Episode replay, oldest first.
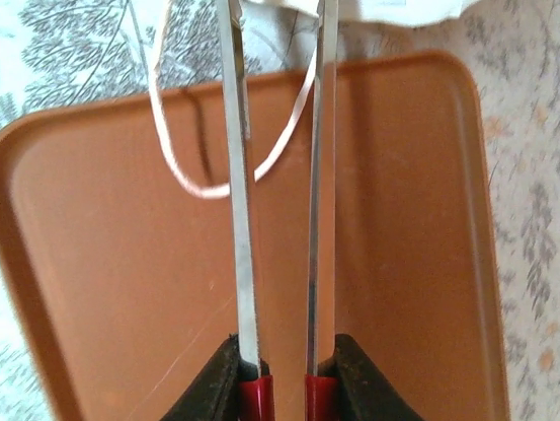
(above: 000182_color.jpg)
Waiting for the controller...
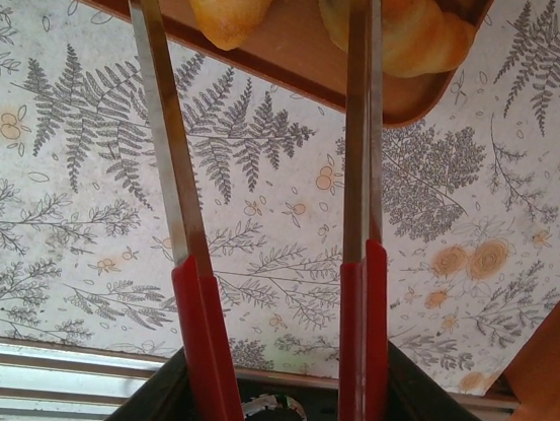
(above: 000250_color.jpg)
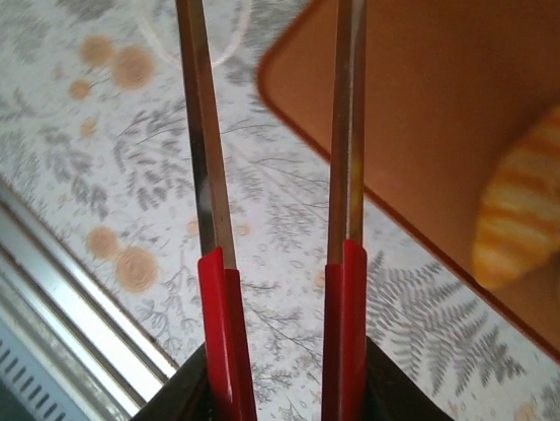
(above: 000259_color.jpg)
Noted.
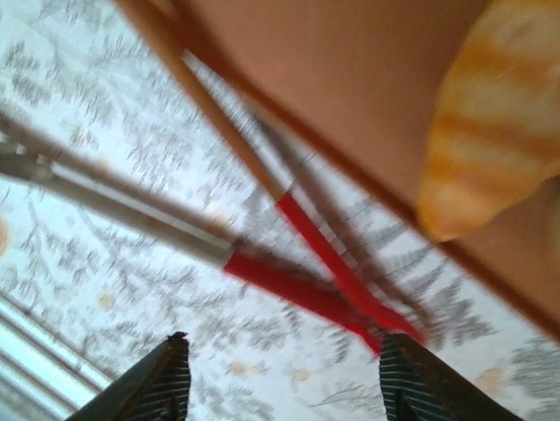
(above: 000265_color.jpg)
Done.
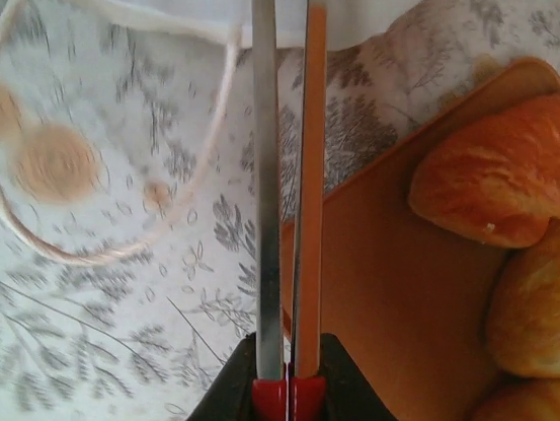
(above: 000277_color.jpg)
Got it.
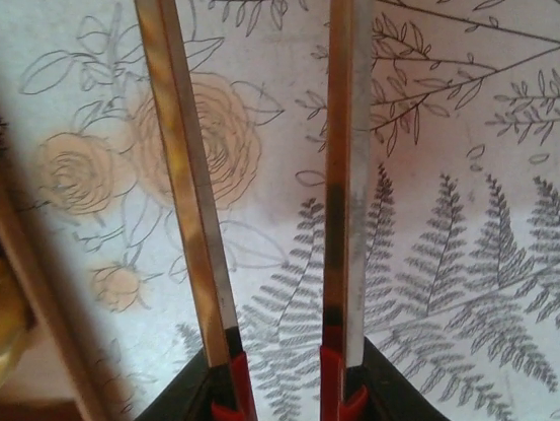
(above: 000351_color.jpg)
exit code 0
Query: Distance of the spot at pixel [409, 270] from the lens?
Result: That's 5 inches.
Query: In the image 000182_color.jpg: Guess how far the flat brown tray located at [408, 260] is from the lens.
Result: The depth is 10 inches.
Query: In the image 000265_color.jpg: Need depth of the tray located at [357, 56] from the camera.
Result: 7 inches or so.
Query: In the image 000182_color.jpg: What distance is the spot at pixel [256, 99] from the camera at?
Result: I'd estimate 8 inches.
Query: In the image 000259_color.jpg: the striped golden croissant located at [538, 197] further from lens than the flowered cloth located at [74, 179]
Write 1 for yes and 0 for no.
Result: 0
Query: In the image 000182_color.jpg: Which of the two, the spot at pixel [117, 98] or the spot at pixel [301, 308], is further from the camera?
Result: Looks like the spot at pixel [301, 308].
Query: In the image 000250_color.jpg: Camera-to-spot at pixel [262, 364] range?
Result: I'd estimate 13 inches.
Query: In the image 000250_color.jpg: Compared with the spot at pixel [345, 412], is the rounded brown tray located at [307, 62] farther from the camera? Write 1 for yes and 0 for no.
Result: 1
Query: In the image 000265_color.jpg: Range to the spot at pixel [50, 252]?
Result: Its depth is about 10 inches.
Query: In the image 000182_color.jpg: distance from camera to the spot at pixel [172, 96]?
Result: Roughly 7 inches from the viewpoint.
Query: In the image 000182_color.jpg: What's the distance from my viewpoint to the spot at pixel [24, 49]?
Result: Approximately 7 inches.
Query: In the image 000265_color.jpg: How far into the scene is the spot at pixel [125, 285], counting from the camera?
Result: Roughly 10 inches from the viewpoint.
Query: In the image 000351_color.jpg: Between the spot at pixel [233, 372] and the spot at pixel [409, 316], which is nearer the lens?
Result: Pretty sure it's the spot at pixel [233, 372].
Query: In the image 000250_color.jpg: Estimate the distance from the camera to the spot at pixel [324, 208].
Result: Its depth is about 11 inches.
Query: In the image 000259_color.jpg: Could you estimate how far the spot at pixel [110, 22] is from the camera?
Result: Looks like 14 inches.
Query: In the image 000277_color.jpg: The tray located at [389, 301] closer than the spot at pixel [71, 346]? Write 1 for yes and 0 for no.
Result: 0
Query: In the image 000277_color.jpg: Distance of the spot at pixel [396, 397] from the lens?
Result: The spot at pixel [396, 397] sits about 10 inches away.
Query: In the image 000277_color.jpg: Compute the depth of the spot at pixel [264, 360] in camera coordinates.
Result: I'd say 3 inches.
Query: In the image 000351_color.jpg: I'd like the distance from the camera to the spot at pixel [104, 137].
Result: It's 5 inches away.
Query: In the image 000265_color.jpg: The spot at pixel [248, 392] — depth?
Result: 10 inches from the camera.
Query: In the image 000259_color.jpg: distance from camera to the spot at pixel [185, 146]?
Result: It's about 14 inches away.
